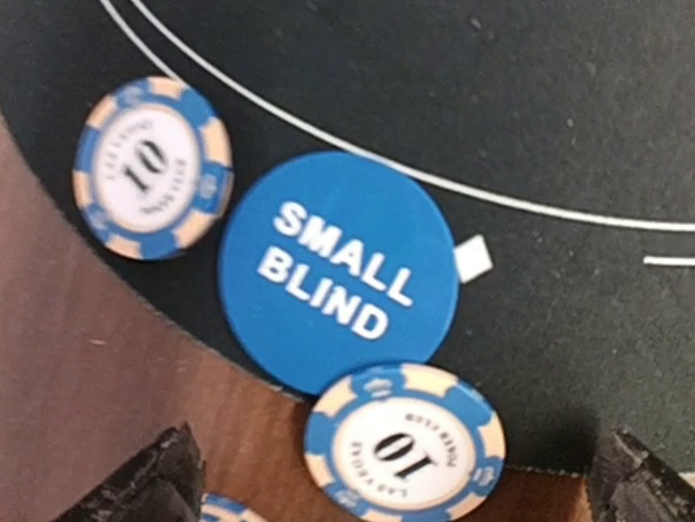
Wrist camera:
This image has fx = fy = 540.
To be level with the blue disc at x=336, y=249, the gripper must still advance twenty-eight millimetres.
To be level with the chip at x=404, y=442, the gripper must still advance seven millimetres.
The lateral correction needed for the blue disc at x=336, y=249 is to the left.
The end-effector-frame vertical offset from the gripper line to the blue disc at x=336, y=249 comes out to thirty-two millimetres up.
